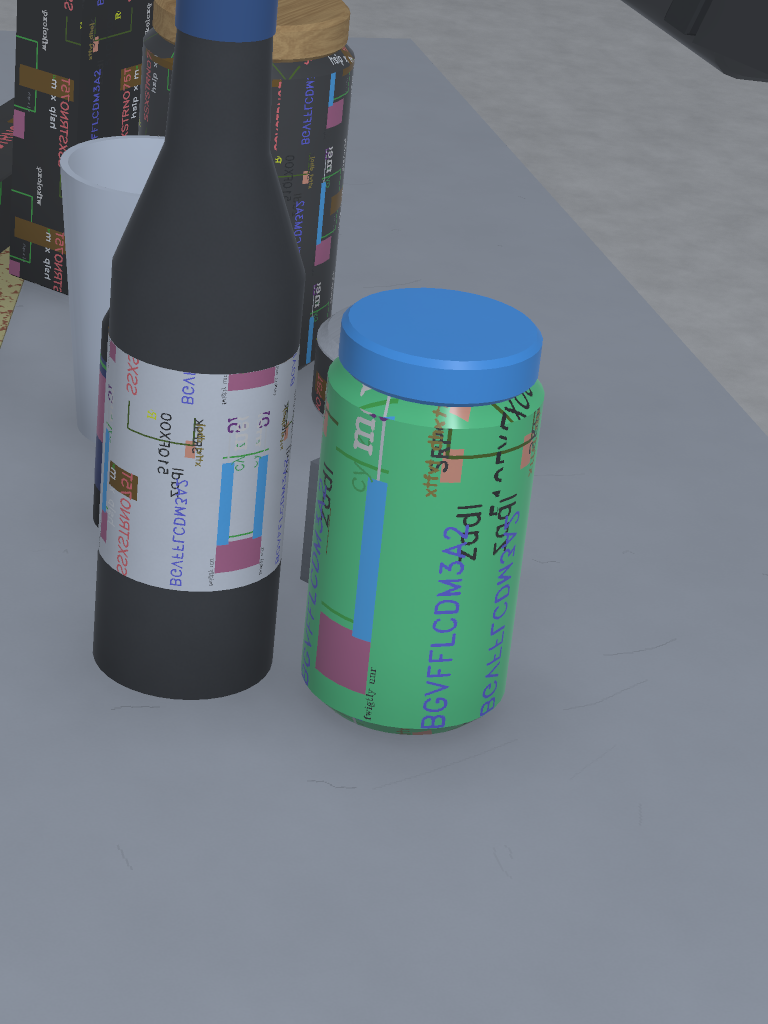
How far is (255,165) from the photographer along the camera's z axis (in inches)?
29.75

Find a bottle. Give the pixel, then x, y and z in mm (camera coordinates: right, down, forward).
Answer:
[201,379], at (-55, -40, 766)

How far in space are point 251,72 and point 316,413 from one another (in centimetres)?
29.9

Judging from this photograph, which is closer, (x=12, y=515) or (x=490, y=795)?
(x=490, y=795)

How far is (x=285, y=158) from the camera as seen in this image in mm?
1003

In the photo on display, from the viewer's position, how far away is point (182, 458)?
0.78 meters

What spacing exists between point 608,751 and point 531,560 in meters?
0.13

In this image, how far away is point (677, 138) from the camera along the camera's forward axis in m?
3.52

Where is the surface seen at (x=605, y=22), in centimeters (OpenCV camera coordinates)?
(35.4, -78.2, 403.3)

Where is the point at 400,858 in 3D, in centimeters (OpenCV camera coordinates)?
(0.5, 10.3, 74.7)

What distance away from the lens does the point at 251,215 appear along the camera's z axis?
75.6cm

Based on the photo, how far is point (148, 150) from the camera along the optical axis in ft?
3.22

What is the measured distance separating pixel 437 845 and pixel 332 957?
0.219 ft

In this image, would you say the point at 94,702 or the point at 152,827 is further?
the point at 94,702

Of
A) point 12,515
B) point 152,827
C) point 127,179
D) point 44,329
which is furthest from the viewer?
point 44,329

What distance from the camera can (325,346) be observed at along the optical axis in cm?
100.8

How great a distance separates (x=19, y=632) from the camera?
0.84 meters

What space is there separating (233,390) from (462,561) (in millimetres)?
88
